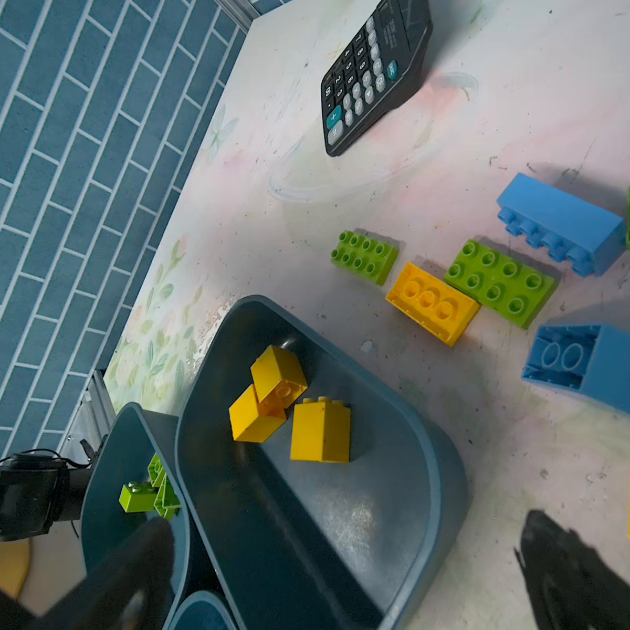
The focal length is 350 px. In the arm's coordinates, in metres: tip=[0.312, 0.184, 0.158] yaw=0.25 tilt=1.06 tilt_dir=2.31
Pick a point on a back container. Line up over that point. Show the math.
Back container: pixel (443, 479)
Where the gripper would land: (502, 512)
Error right in the image: about -0.007 m
Error up in the image: about 0.014 m
Image right, in the arm's axes = (cos(yaw), sin(yaw)) = (cos(0.25), sin(0.25)) = (0.969, 0.247)
Image up, in the arm's axes = (-sin(yaw), cos(yaw)) = (-0.247, 0.969)
Move = error right * image right + error up * image up = -0.007 * (0.969, 0.247) + 0.014 * (-0.247, 0.969) = (-0.010, 0.012) m
New position = tip + move = (0.312, 0.184) + (-0.010, 0.012) = (0.302, 0.196) m
Length of the move = sqrt((-0.010)^2 + 0.012^2) = 0.016 m
Lined up to begin with (within 0.02 m)? 0.016 < 0.02, so yes
